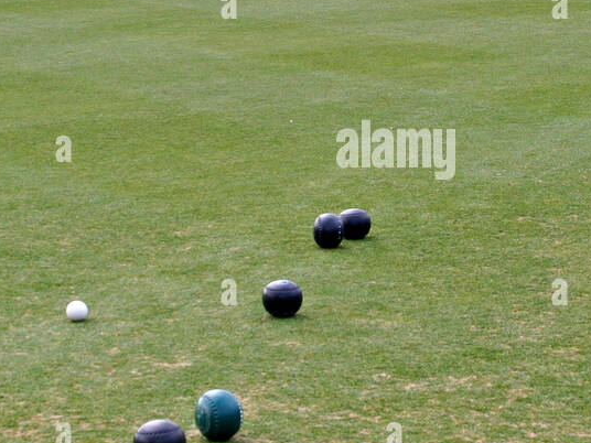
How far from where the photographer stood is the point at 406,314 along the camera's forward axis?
6124mm

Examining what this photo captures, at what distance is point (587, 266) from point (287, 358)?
1.80 metres

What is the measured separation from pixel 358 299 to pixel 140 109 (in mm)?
4506

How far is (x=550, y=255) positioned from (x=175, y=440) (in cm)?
285

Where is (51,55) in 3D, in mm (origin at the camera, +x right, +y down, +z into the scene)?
(-2175, -1484, 12754)

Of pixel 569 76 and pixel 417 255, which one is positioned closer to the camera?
pixel 417 255

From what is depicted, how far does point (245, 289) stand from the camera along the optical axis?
6546 millimetres

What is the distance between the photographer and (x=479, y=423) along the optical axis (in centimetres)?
494

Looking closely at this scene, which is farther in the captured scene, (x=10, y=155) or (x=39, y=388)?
(x=10, y=155)

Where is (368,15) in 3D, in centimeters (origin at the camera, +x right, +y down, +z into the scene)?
(76, -213, 1457)

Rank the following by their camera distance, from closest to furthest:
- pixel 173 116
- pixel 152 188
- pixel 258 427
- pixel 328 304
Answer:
pixel 258 427
pixel 328 304
pixel 152 188
pixel 173 116

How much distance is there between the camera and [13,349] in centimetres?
588

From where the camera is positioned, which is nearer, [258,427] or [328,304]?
[258,427]

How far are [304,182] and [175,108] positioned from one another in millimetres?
2374

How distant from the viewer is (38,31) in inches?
555

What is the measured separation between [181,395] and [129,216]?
2620 millimetres

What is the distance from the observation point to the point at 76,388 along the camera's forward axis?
5430 mm

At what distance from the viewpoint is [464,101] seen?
34.2 ft

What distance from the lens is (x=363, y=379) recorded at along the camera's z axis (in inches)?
213

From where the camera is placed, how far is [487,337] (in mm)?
5805

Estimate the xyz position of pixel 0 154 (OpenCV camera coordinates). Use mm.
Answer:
(-1912, -435, 9319)

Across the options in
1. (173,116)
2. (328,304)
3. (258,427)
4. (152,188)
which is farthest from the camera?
(173,116)

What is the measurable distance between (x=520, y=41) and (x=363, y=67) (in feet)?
6.09
